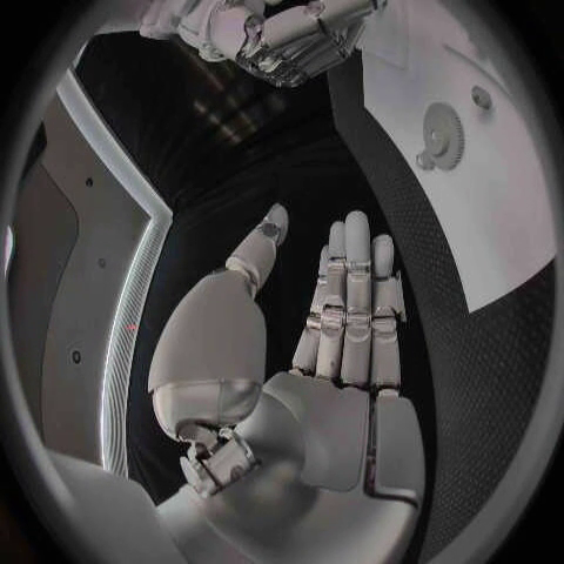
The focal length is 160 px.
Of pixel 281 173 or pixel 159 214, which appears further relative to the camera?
pixel 159 214

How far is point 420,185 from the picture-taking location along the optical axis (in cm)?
17.5

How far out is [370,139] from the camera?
309 mm

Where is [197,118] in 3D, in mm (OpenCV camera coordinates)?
(-633, -965, 832)

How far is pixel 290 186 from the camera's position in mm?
903

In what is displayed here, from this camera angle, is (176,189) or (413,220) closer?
(413,220)

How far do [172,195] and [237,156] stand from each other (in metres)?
0.928

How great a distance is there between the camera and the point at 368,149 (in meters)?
0.352

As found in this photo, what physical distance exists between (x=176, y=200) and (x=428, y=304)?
7.026 ft

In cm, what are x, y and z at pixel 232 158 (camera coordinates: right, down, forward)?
(-44.3, -84.3, 115.6)

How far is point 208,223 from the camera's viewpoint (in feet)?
3.793

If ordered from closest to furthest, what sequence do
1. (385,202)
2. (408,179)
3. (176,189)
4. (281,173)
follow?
(408,179) < (385,202) < (281,173) < (176,189)

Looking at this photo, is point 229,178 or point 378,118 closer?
point 378,118

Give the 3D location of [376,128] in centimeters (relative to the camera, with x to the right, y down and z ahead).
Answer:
(20.0, -27.0, 25.5)

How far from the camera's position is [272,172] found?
39.98 inches

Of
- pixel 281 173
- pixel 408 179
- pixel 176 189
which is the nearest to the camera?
pixel 408 179

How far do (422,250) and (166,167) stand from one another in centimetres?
186.6

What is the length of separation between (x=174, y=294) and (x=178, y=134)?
3.434 feet

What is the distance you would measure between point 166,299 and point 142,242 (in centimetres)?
69.0

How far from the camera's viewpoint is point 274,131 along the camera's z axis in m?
0.974

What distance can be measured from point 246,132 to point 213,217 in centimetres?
58.8

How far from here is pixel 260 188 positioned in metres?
1.012

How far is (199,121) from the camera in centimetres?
85.7
